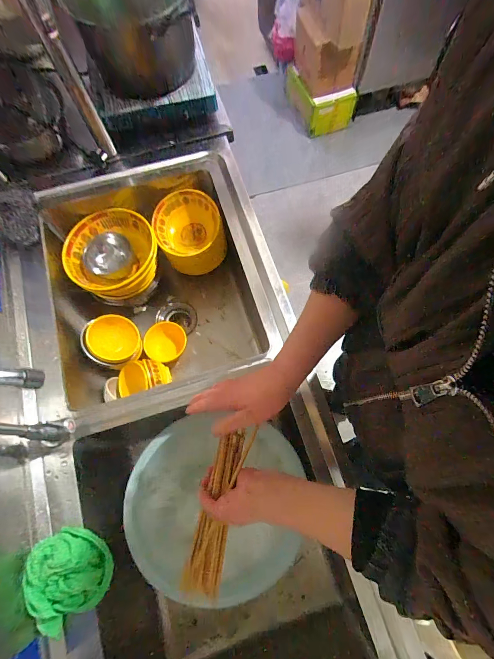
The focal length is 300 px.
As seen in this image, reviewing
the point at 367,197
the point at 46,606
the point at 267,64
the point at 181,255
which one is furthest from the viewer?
the point at 267,64

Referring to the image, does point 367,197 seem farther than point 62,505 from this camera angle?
No

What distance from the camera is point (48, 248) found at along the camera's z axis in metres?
0.761

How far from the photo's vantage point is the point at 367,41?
1.536 metres

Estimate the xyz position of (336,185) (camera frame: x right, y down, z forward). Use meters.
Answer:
(0.493, -0.737, 1.698)

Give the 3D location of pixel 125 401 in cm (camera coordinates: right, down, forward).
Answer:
(-22.8, 14.8, 57.7)

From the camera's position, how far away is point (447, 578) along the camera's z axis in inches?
9.01

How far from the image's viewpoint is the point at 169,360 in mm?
783

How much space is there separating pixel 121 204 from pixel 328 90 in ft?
4.580

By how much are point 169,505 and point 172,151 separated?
0.820 metres

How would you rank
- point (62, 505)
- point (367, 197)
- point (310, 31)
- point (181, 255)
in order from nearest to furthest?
point (367, 197)
point (62, 505)
point (181, 255)
point (310, 31)

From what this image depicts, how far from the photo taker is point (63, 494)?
0.523m

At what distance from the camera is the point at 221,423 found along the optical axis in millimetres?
377

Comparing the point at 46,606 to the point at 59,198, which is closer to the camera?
the point at 46,606

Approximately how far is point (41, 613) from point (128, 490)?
0.208 m

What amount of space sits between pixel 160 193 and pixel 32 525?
2.505 feet

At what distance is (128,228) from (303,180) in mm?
1231

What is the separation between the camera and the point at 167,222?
0.843 meters

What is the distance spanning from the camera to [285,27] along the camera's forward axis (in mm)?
1690

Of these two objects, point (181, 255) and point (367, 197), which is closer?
point (367, 197)

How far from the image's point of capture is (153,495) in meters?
0.597

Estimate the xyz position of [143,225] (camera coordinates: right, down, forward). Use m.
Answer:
(-0.250, -0.239, 0.813)

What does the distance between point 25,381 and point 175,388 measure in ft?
0.866
